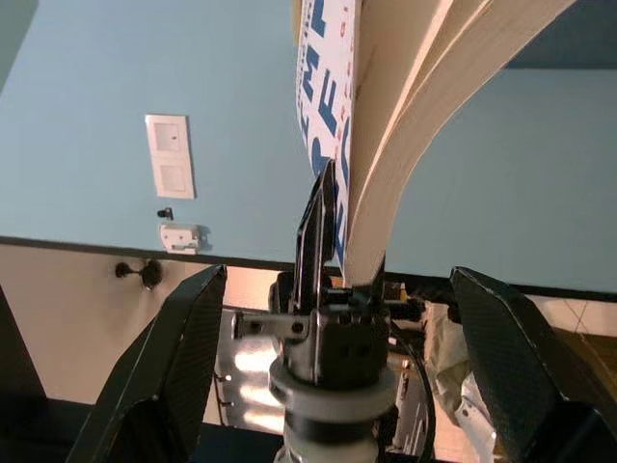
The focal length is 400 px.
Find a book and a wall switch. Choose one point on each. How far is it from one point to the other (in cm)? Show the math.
Book: pixel (427, 82), depth ~ 9.5 cm
Wall switch: pixel (168, 132), depth ~ 74.1 cm
Difference across the image ~ 32.9 cm
Depth difference = 74.1 - 9.5 = 64.6 cm
Total distance = sqrt(difference across the image**2 + depth difference**2) = sqrt(32.9**2 + 64.6**2) = 72.5 cm
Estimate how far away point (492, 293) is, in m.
0.092
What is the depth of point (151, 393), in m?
0.066
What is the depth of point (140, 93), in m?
0.727
